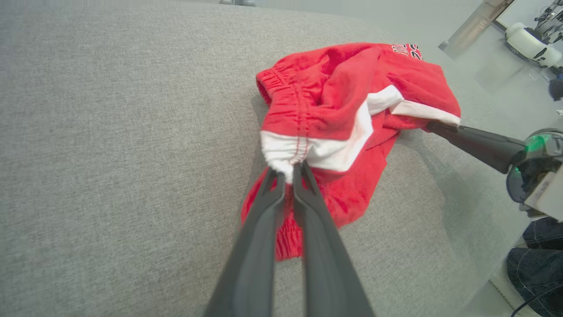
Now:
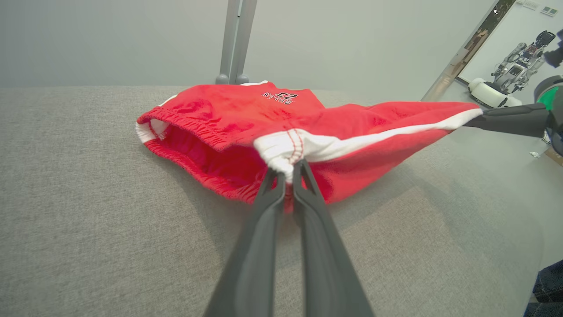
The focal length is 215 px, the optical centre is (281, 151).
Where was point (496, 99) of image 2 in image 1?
[533, 49]
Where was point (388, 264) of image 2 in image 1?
[381, 182]
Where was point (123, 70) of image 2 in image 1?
out of view
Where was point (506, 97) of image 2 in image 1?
[545, 47]
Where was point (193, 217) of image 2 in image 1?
[186, 122]
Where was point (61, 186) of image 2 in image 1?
[54, 87]
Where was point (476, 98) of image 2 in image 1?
[511, 46]
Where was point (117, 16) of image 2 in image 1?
out of view
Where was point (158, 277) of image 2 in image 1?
[151, 170]
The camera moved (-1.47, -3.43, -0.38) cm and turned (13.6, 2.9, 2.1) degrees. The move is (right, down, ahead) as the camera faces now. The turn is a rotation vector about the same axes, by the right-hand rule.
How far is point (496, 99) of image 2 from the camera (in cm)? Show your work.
Same point in image 1: (533, 49)
Lens distortion: too large to triangulate
Estimated depth ≈ 272.9 cm
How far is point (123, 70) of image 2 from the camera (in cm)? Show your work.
Same point in image 1: out of view, so can't triangulate
Estimated depth ≈ 53.1 cm
